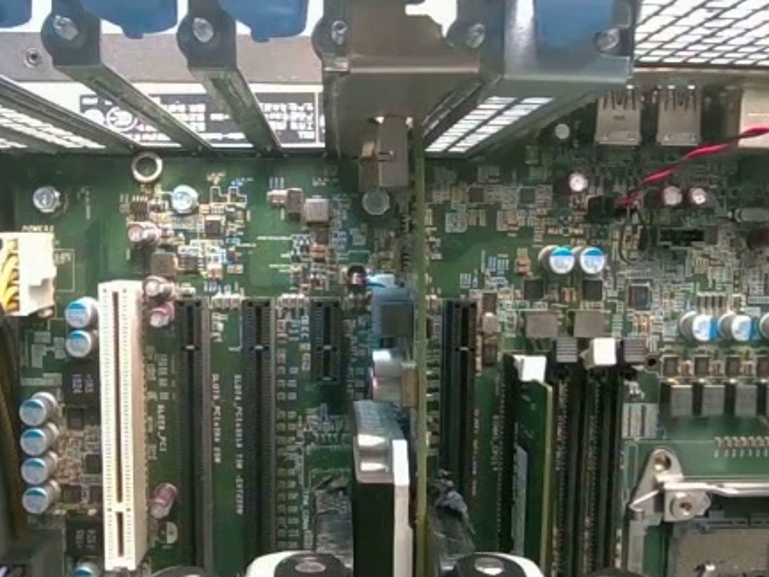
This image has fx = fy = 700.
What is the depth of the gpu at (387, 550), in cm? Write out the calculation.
Actual size ≈ 1.1 cm
Edge pixels: (354, 550), (411, 550)
Size in the image = 411 - 354 = 57 px
Distance = focal length * actual size / size in the image = 700 * 1.1 / 57 = 13.5 cm
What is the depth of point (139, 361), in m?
0.211
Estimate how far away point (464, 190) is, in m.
0.216
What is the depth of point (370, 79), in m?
0.109
